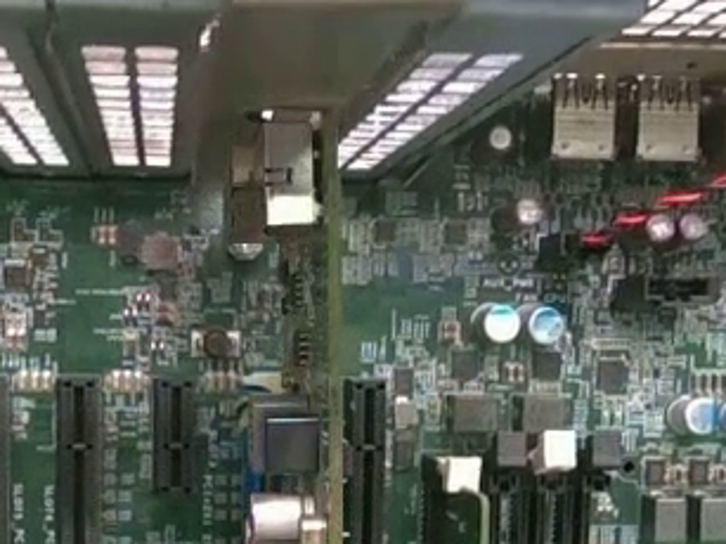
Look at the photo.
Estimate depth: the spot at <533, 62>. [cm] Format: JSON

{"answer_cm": 12.4}

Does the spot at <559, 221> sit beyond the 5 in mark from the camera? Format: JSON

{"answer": true}

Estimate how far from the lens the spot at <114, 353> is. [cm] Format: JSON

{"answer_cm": 19.8}

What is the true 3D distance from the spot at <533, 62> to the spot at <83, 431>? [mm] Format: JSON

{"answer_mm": 119}

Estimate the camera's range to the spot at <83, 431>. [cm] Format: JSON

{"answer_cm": 19.0}

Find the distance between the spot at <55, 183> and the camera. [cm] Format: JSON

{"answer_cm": 19.8}

